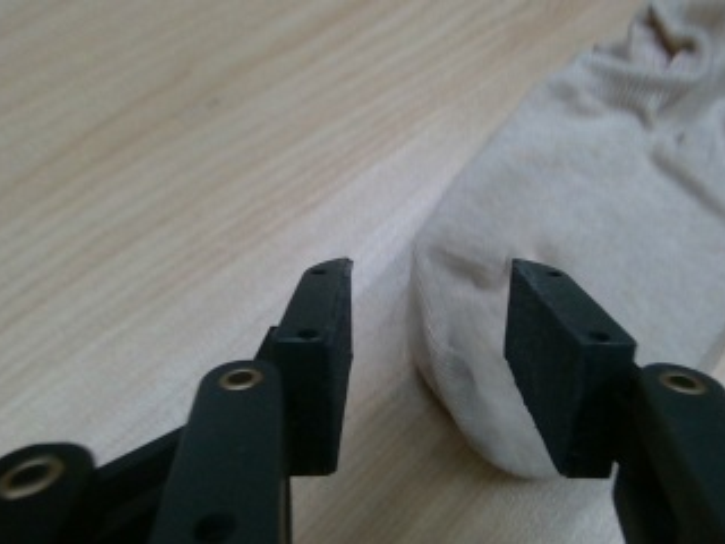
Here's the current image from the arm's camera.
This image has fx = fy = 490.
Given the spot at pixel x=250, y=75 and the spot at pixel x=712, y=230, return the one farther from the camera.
the spot at pixel x=250, y=75
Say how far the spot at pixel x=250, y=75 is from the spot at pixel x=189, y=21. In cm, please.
4.5cm
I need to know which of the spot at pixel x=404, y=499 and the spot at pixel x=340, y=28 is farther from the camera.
the spot at pixel x=340, y=28
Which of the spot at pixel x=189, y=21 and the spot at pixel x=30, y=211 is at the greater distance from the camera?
the spot at pixel x=189, y=21
